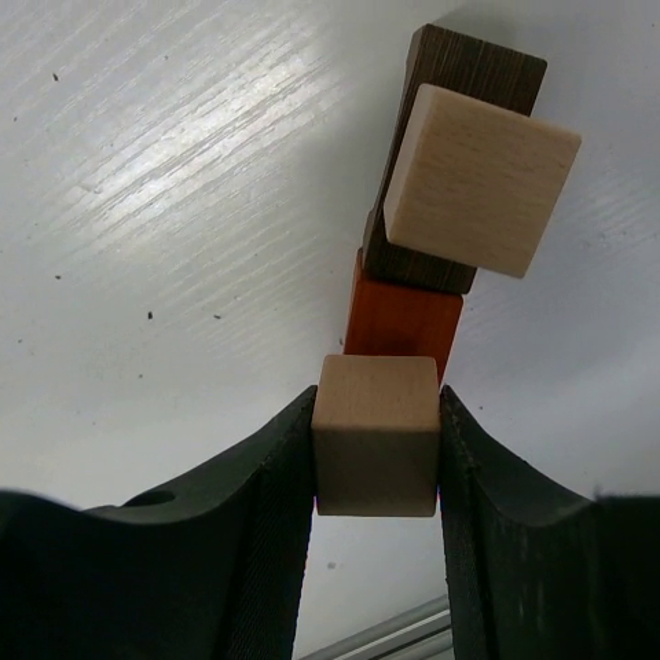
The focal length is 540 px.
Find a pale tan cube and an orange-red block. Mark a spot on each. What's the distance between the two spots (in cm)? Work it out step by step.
Pale tan cube: pixel (480, 172), depth: about 10.2 cm
Orange-red block: pixel (395, 319), depth: about 14.8 cm
Gap across the image: about 3.1 cm
Depth gap = 14.8 - 10.2 = 4.6 cm
Straight-line distance = sqrt(gap across the image^2 + depth gap^2) = sqrt(3.1^2 + 4.6^2) = 5.5 cm
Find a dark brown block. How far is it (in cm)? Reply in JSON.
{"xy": [480, 69], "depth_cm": 12.1}
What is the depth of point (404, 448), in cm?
12.7
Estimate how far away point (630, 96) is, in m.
0.152
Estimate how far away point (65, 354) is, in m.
0.179
